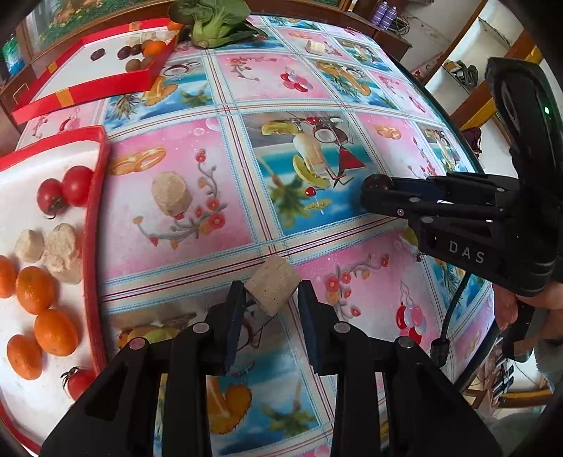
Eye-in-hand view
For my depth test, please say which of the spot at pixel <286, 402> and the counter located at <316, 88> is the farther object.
counter located at <316, 88>
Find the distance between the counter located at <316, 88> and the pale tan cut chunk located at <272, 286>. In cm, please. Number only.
25.4
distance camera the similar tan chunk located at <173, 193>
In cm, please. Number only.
12.9
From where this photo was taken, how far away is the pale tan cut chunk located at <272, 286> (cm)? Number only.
11.0
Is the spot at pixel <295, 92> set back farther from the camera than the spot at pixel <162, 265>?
Yes
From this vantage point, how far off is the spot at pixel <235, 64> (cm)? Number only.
22.4
